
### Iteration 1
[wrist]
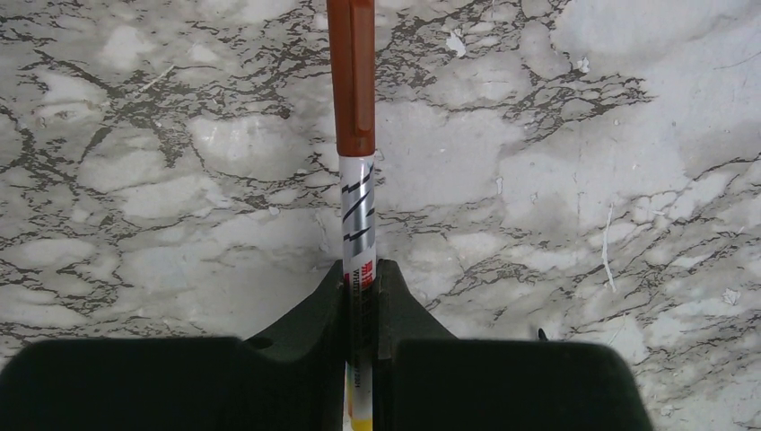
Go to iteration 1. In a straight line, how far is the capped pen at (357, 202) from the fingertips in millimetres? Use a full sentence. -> Measured at the fingertips, my distance to the capped pen at (357, 202) is 45 millimetres.

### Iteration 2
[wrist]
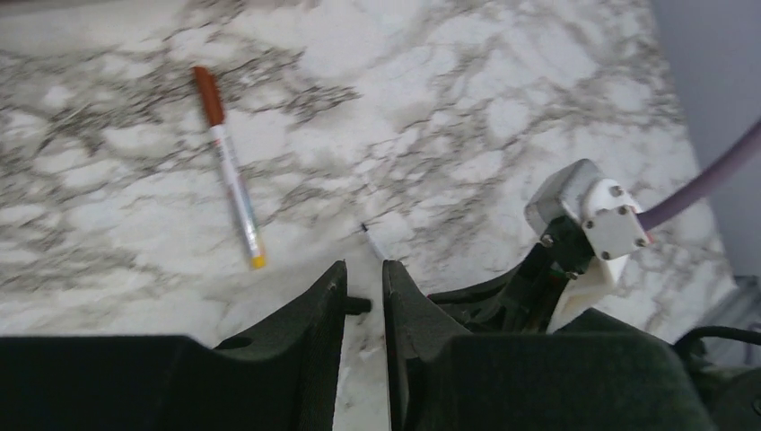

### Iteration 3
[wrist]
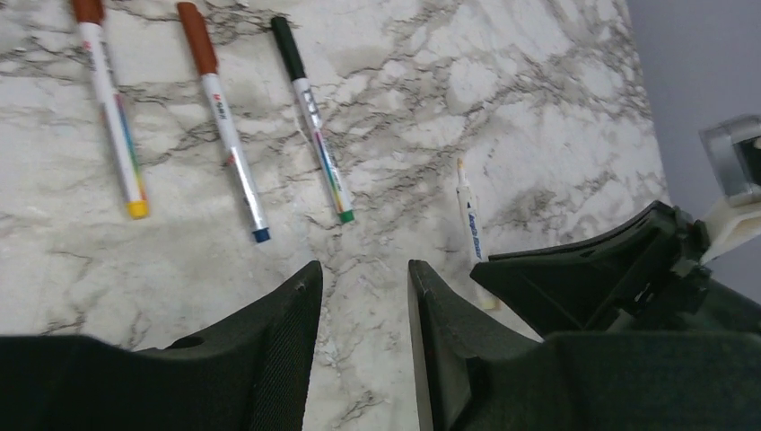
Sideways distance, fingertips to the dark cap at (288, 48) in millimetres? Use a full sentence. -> The left/right displacement of the dark cap at (288, 48) relative to the tool tip is 54 millimetres left.
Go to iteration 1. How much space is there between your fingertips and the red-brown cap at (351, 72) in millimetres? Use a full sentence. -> The distance separating the red-brown cap at (351, 72) from the fingertips is 76 millimetres.
